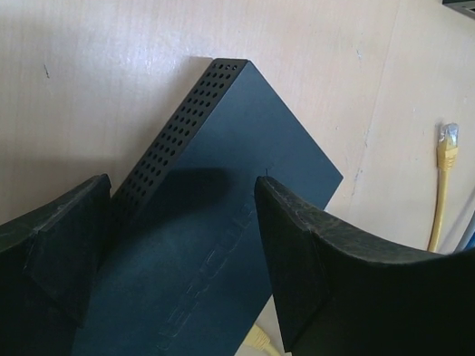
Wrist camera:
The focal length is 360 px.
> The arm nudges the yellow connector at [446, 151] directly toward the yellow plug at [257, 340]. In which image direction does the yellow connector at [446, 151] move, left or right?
left
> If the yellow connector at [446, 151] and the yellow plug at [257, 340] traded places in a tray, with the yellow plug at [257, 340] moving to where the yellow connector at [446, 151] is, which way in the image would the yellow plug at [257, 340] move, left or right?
right
